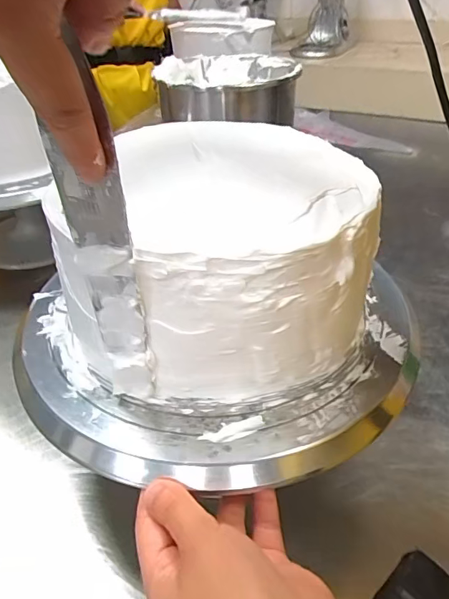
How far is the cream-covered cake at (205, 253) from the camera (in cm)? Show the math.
Endpoints: (43, 211), (381, 211)
Actual size ≈ 23.0 cm
Size in the image = 381 - 43 = 338 px
Focal length ≈ 450 px
Distance from the camera = focal length × actual size / size in the image = 450 × 23.0 / 338 = 30.6 cm
